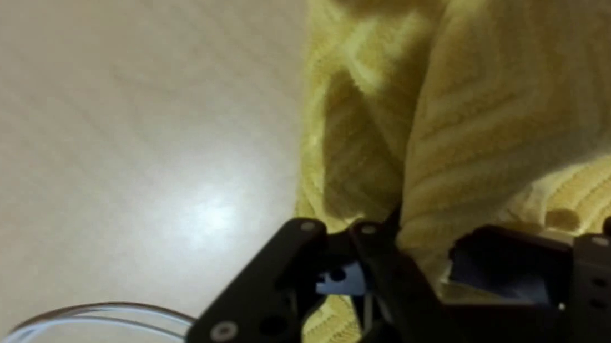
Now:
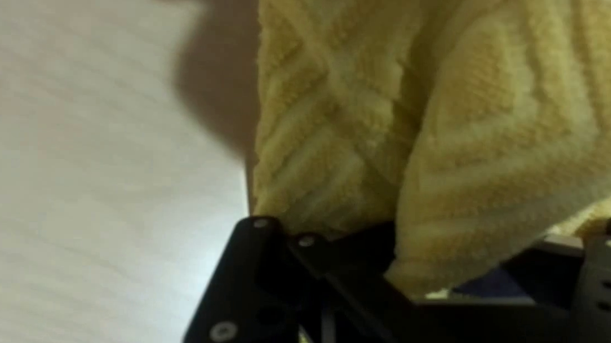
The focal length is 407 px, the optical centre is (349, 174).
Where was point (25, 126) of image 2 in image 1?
[86, 3]
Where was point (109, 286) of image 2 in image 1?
[102, 156]
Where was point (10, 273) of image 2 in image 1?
[30, 114]
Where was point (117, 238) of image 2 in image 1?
[123, 120]
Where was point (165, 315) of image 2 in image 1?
[137, 197]
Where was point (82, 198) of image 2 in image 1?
[108, 78]
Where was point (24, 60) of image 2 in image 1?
out of view
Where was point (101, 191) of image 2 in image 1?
[124, 78]
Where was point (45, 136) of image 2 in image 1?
[98, 17]
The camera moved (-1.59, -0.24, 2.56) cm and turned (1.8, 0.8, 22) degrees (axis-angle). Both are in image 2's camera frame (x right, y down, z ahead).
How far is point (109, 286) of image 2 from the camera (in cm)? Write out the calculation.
In image 1: (102, 156)
Lens distortion: small
With the camera's turn undone = (102, 156) rotated by (-1.8, -0.8, -22) degrees = (107, 264)
Shift in y = 264 - 286 = -22 px
Pixels from centre = 264 - 174 = 90 px
Depth = (focal length × move down - pixels from centre × move ahead) / shift = (407 × (-0.24) - 90 × 2.56) / (-22) = (-97.68 - 230.4) / (-22) = -328.08 / (-22) = 14.9 cm
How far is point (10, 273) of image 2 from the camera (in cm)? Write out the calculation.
In image 1: (30, 114)
Lens distortion: small
With the camera's turn undone = (30, 114) rotated by (-1.8, -0.8, -22) degrees = (24, 252)
Shift in y = 252 - 273 = -21 px
Pixels from centre = 252 - 174 = 78 px
Depth = (focal length × move down - pixels from centre × move ahead) / shift = (407 × (-0.24) - 78 × 2.56) / (-21) = (-97.68 - 199.68) / (-21) = -297.36 / (-21) = 14.2 cm
